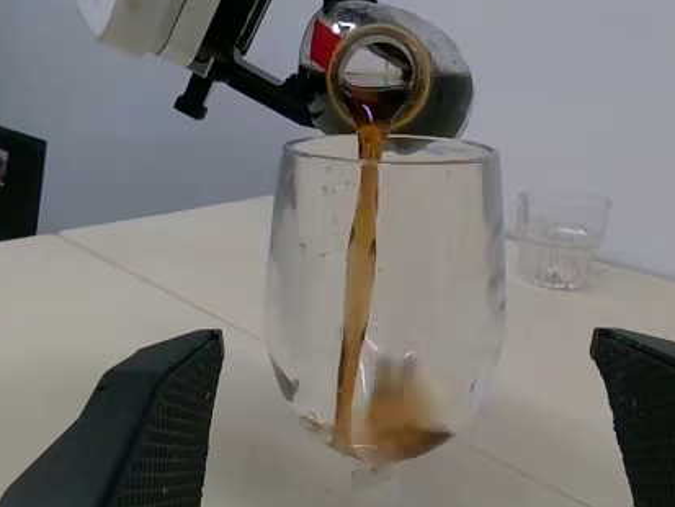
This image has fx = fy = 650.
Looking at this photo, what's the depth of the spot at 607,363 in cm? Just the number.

9.9

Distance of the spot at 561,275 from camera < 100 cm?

Yes

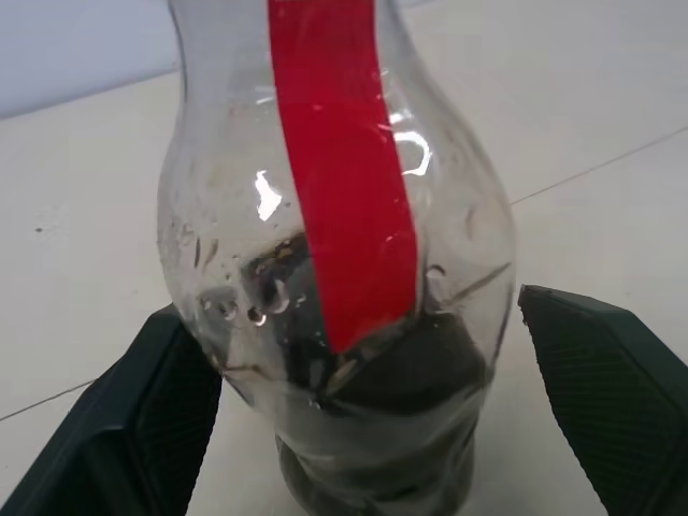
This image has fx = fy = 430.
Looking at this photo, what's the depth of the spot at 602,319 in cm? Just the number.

7.4

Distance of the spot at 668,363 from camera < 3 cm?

No

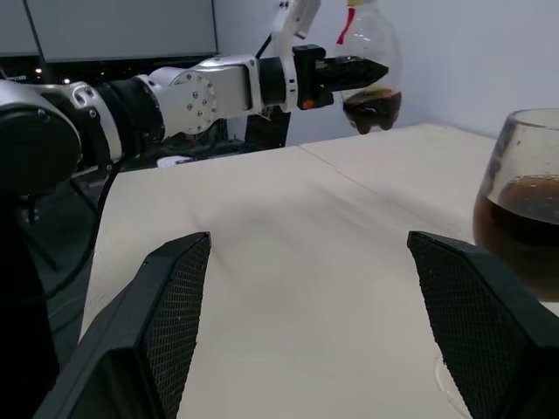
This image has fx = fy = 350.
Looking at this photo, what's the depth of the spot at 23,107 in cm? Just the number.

21.5

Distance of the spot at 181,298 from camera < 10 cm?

Yes

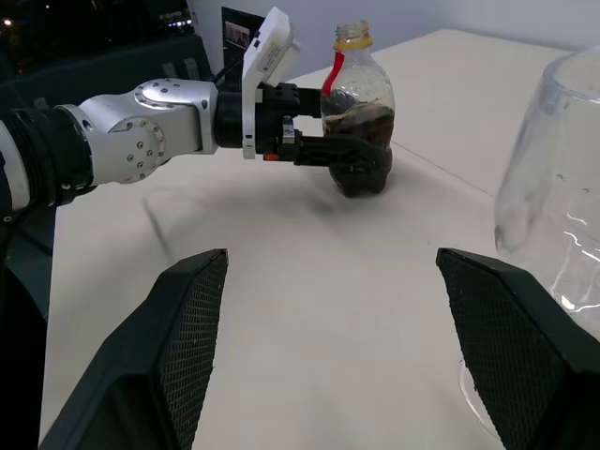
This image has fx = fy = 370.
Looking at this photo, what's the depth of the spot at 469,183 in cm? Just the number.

36.1

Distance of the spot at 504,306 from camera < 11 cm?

Yes

